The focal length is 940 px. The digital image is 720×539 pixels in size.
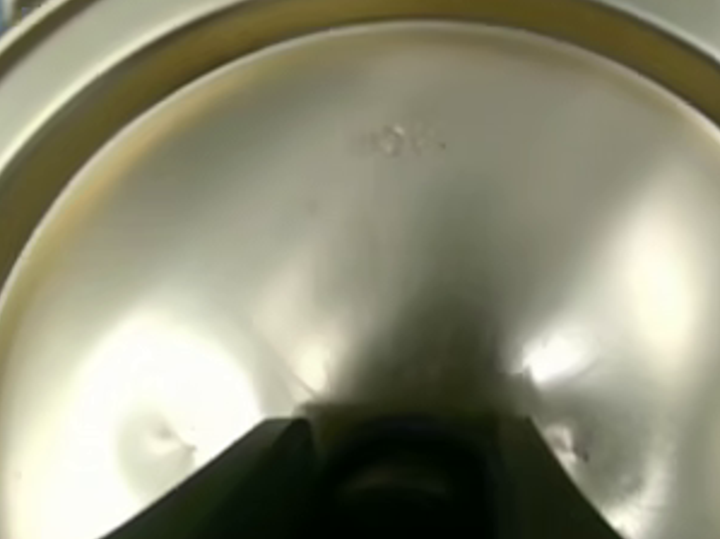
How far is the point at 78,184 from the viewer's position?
0.489ft

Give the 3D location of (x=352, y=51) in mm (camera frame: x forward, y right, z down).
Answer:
(143, -1, -33)

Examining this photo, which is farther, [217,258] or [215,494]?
[217,258]

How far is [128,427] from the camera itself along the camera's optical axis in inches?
5.86

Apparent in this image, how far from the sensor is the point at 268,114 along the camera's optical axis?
5.70 inches

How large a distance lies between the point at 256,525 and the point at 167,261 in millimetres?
56

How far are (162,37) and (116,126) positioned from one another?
0.02 meters

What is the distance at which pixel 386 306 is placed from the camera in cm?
14.3

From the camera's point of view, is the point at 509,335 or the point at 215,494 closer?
the point at 215,494

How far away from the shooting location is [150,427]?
14.8 centimetres

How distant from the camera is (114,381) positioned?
149 mm

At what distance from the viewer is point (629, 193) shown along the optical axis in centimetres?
13.7

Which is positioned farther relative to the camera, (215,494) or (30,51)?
(30,51)

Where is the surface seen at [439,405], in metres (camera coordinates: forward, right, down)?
(0.142, 0.012, 0.020)

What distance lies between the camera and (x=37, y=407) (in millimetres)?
151

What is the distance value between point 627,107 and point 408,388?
0.05 metres

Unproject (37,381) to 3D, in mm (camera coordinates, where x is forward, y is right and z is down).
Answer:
(151, -48, 17)

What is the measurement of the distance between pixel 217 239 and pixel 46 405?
1.42 inches

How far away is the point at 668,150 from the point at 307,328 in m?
0.06

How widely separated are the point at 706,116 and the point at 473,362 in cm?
5.2

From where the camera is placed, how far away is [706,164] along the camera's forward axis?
5.38 inches
